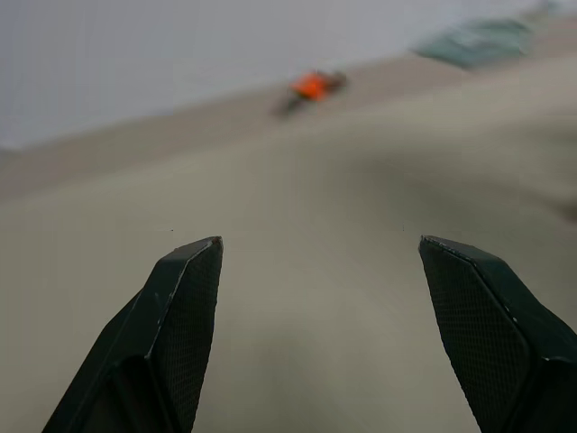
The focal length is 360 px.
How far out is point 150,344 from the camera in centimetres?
5.9

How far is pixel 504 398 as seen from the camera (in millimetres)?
64

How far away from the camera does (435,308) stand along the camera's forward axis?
0.315ft

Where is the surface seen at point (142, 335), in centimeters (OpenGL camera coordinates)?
(-2.5, -2.0, -6.0)

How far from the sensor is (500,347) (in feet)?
0.214

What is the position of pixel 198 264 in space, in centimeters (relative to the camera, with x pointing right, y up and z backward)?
(-2.1, -1.1, -8.2)

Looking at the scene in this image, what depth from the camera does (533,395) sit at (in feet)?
0.194

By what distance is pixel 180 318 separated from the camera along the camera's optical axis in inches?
2.72

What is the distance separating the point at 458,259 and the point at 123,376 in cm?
7.1

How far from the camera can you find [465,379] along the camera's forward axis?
3.07 inches

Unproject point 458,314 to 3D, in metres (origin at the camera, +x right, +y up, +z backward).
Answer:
(0.039, -0.022, -0.081)

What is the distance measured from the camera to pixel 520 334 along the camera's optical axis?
6.1 centimetres

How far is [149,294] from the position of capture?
68 millimetres
